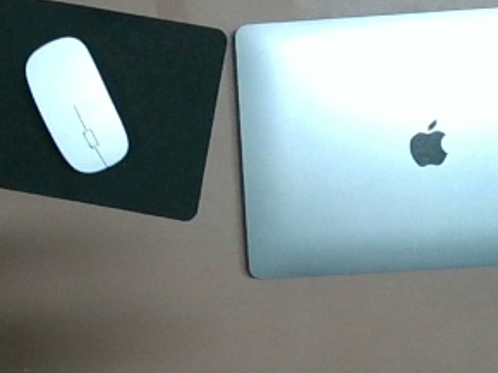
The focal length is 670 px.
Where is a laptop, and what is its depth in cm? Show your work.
Pixel: (418, 140)
Opposite edges: (421, 14), (437, 266)
Size in the image = √((437 - 421)² + (266 - 14)²) = 253 px
Physical size ≈ 20.9 cm
Distance from the camera = focal length · physical size / size in the image = 670 · 20.9 / 253 = 55.3 cm
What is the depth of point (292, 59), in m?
0.543
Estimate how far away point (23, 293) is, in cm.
58.1
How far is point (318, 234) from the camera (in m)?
0.561
